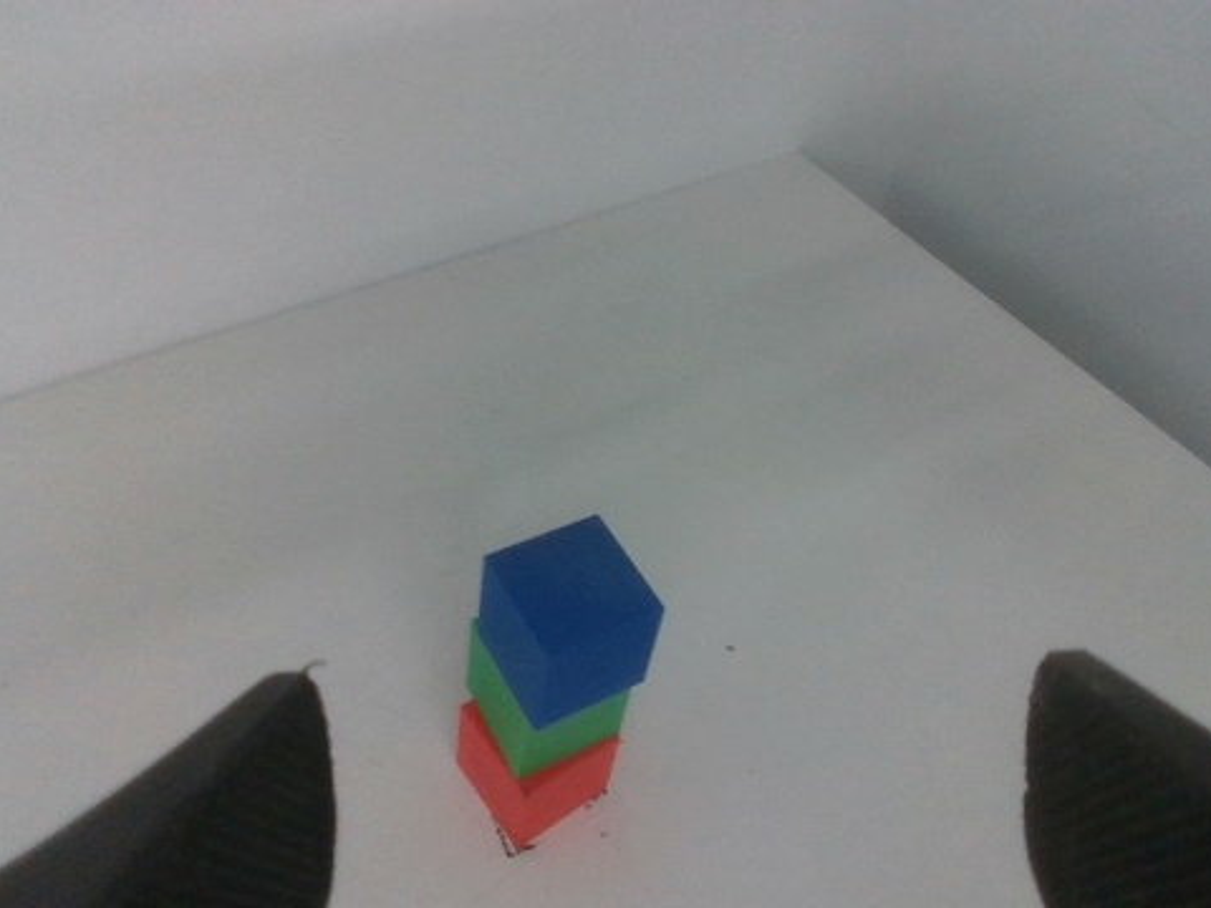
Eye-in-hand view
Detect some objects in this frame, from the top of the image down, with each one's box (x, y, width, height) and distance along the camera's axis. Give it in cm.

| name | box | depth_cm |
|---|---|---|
| blue cube | [477, 517, 187, 212] | 40.6 |
| green cube | [467, 620, 161, 159] | 43.8 |
| red cube | [457, 701, 164, 146] | 47.0 |

